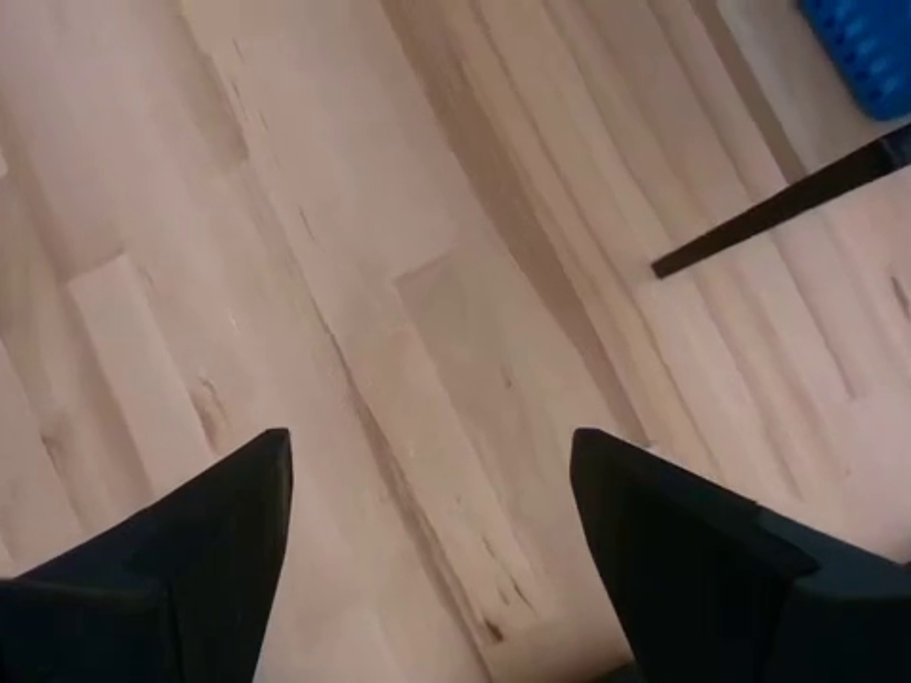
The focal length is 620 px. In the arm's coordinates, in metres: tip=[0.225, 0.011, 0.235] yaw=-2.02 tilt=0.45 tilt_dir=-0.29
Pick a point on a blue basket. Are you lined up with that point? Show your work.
Blue basket: at (908, 46)
Where the gripper would land: (433, 416)
Gap right in the picture ≈ 0.142 m
Gap up in the picture ≈ 0.116 m
Picture right, in the arm's axes = (cos(yaw), sin(yaw)) = (cos(-2.02), sin(-2.02)) = (-0.434, -0.901)
Picture up, in the arm's axes = (-sin(yaw), cos(yaw)) = (0.901, -0.434)
Move = gap right × picture right + gap up × picture up = 0.142 × (-0.434, -0.901) + 0.116 × (0.901, -0.434) = (0.043, -0.178) m
Goal = tip + move = (0.225, 0.011) + (0.043, -0.178) = (0.268, -0.167) m
Distance to move = √(0.043² + (-0.178)²) = 0.183 m
Lined up (within 0.02 m)? 0.183 ≥ 0.02, so no
